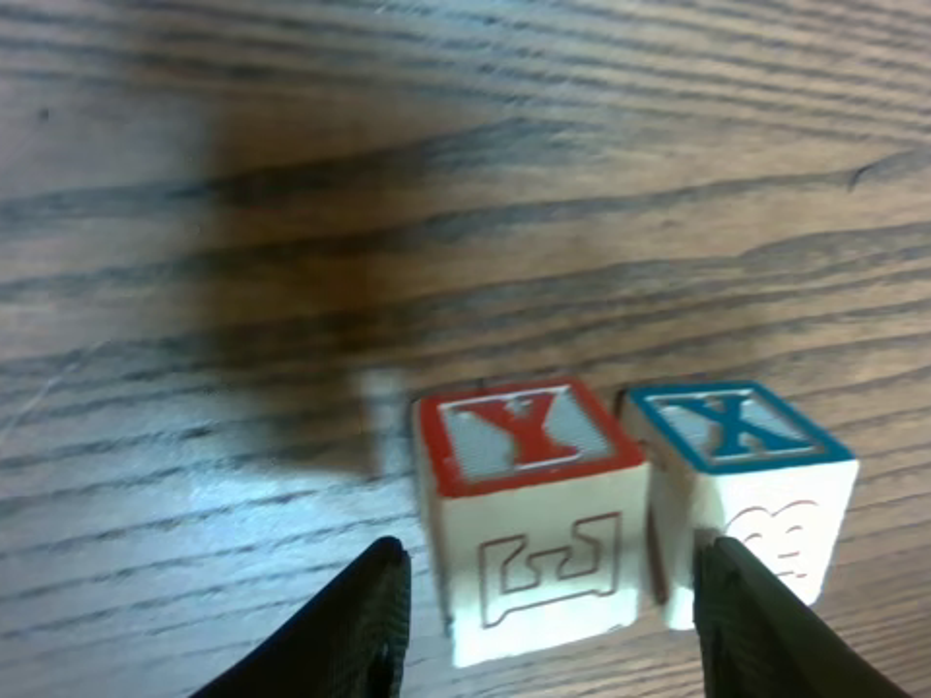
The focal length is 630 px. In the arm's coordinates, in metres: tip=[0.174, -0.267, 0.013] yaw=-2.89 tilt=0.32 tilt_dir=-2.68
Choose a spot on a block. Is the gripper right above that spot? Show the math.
Block: pixel (530, 462)
Where the gripper would land: (541, 573)
Offset right in the image ≈ -0.001 m
Offset up in the image ≈ 0.020 m
Image right, in the arm's axes = (cos(yaw), sin(yaw)) = (cos(-2.89), sin(-2.89)) = (-0.969, -0.249)
Image up, in the arm's axes = (-sin(yaw), cos(yaw)) = (0.249, -0.969)
Move = offset right · image right + offset up · image up = -0.001 · (-0.969, -0.249) + 0.020 · (0.249, -0.969) = (0.006, -0.019) m
Target = tip + move = (0.174, -0.267) + (0.006, -0.019) = (0.180, -0.286) m
Length of the move = √(0.006² + (-0.019)²) = 0.01992 m
Lined up (within 0.02 m)? 0.01992 < 0.02, so yes
